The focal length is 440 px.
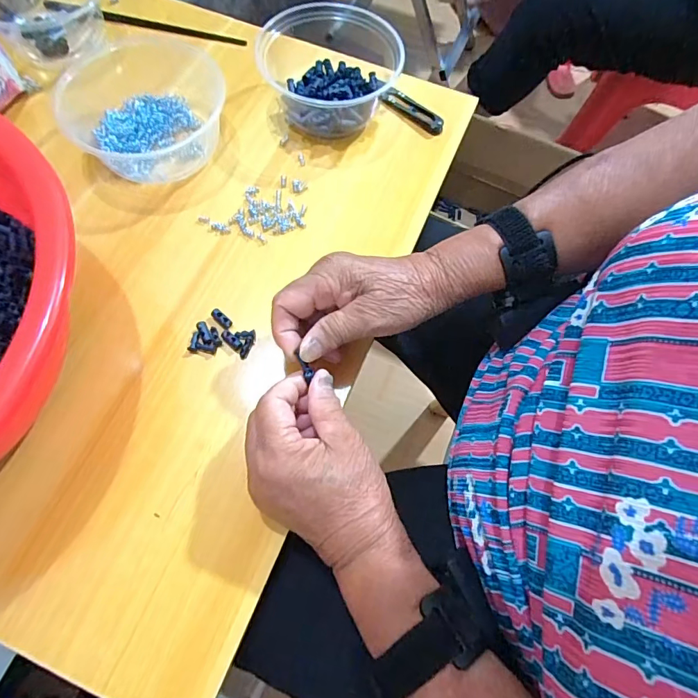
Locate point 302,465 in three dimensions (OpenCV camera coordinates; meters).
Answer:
(-0.028, 0.069, 0.261)

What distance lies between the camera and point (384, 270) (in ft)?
0.985

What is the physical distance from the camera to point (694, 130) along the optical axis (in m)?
0.266

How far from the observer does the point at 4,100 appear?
0.421 metres

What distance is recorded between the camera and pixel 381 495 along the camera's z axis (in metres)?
0.271

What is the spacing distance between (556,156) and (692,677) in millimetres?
890

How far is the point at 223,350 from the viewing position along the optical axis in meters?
0.356

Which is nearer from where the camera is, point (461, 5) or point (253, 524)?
point (253, 524)

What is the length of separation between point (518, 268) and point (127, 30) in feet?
1.625

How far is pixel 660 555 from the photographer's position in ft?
0.525

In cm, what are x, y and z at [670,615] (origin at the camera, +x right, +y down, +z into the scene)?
(11.0, 9.1, 15.0)

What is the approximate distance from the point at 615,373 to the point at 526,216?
141mm

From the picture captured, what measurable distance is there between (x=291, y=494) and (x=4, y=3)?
0.623 m

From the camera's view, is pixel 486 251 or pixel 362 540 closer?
pixel 362 540

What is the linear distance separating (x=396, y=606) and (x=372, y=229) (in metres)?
0.312

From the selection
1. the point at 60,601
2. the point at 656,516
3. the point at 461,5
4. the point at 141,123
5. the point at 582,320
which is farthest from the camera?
the point at 461,5

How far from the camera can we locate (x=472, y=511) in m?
0.290

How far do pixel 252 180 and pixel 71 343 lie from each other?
0.701 feet

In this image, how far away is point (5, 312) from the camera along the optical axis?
327 millimetres

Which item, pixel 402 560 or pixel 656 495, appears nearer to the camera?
pixel 656 495

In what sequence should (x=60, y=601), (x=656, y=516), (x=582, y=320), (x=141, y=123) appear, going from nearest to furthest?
(x=656, y=516), (x=582, y=320), (x=60, y=601), (x=141, y=123)

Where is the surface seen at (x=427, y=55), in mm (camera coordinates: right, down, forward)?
(215, -800, 1200)

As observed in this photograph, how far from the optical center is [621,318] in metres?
0.206
